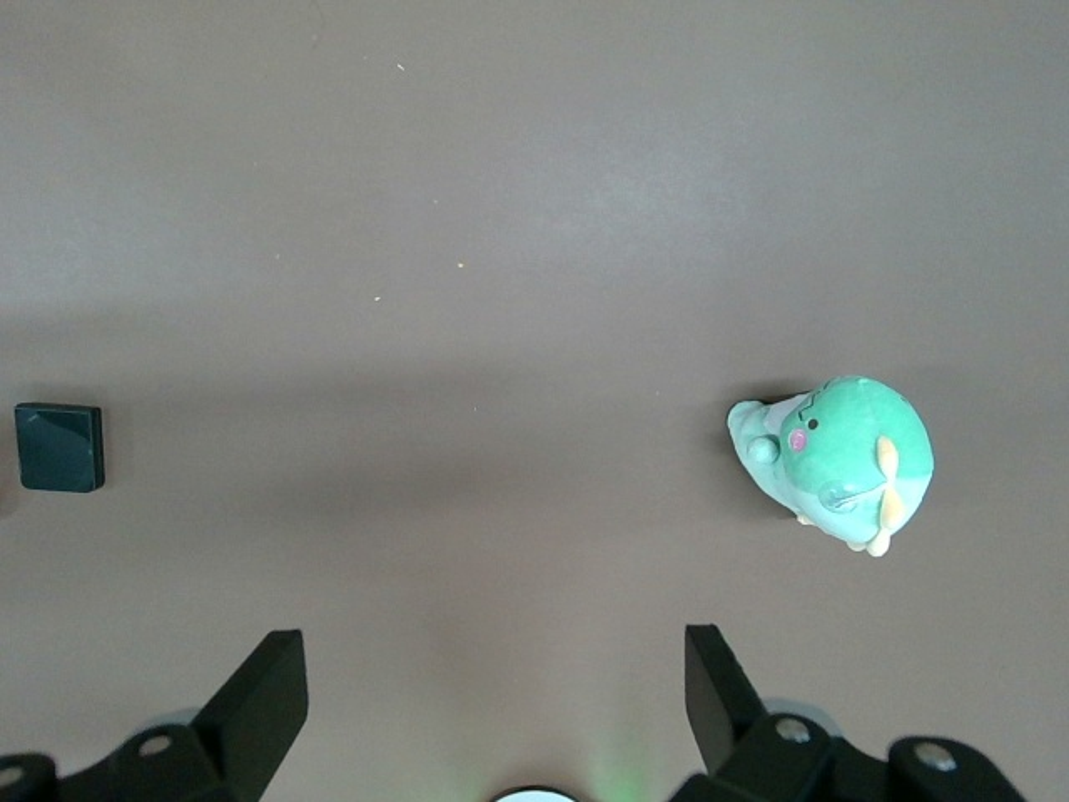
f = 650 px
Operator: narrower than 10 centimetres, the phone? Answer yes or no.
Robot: yes
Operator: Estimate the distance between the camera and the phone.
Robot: 61.0 centimetres
